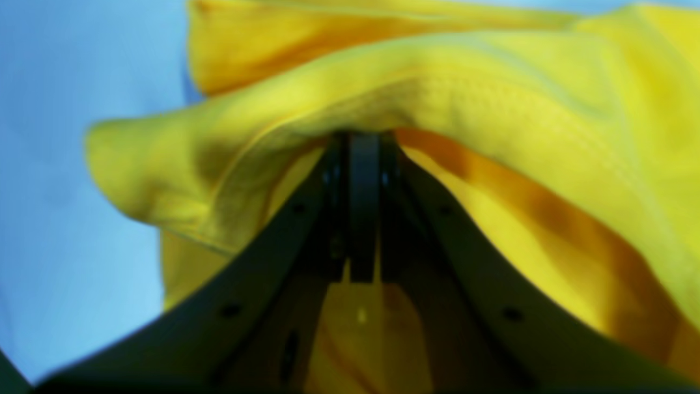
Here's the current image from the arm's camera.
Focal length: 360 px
Distance of the spot at pixel (7, 77) from the lens? [mm] Format: JSON

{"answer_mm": 231}

Distance of the spot at pixel (12, 299) from the lens? [mm] Format: JSON

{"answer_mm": 245}

Distance of the spot at pixel (290, 267) from the lens? [mm] Format: JSON

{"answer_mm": 68}

Distance of the spot at pixel (462, 316) from the lens? [mm] Format: JSON

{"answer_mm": 63}

Distance of the spot at pixel (431, 282) from the lens? [mm] Format: JSON

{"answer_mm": 77}

Distance of the spot at pixel (168, 327) from the lens? [mm] Format: JSON

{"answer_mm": 56}

How far does the camera sit from the spot at pixel (13, 276)? [mm] Format: JSON

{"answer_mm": 243}

